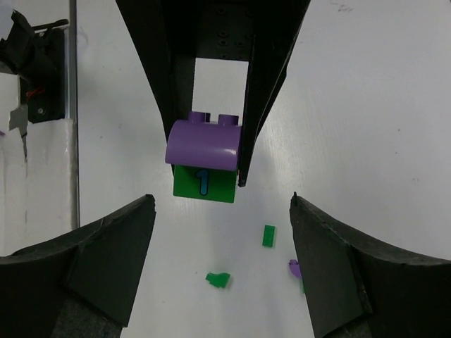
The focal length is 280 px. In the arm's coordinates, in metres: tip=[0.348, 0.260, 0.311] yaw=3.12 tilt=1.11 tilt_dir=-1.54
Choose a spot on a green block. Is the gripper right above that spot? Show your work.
Green block: pixel (204, 184)
Spot straight below the gripper: (221, 201)
Error right in the picture ≈ -0.006 m
Error up in the picture ≈ 0.008 m
Picture right, in the arm's axes = (cos(yaw), sin(yaw)) = (cos(3.12), sin(3.12)) = (-1.000, 0.022)
Picture up, in the arm's axes = (-sin(yaw), cos(yaw)) = (-0.022, -1.000)
Move = error right × picture right + error up × picture up = -0.006 × (-1.000, 0.022) + 0.008 × (-0.022, -1.000) = (0.006, -0.008) m
New position = tip + move = (0.348, 0.260) + (0.006, -0.008) = (0.354, 0.252) m
Length of the move = √(0.006² + (-0.008)²) = 0.010 m
Lined up (within 0.02 m)? 0.010 < 0.02, so yes
